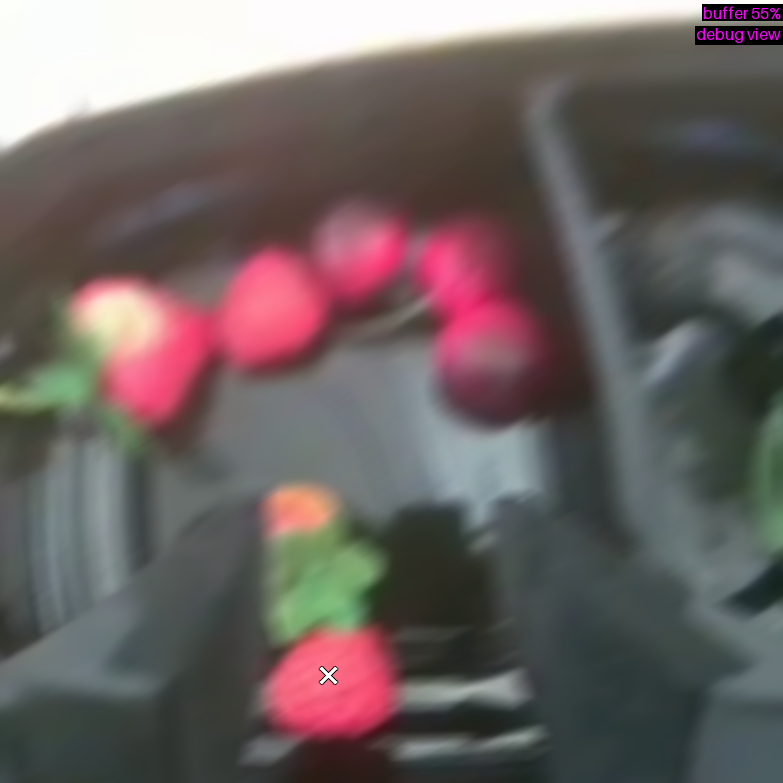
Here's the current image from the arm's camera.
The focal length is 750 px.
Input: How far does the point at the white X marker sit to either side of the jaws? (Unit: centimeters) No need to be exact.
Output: That's 1cm left.
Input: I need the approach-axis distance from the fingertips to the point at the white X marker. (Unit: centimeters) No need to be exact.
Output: It's 3cm.
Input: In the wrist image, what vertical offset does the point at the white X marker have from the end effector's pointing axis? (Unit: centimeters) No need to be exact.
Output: Should be 5cm down.
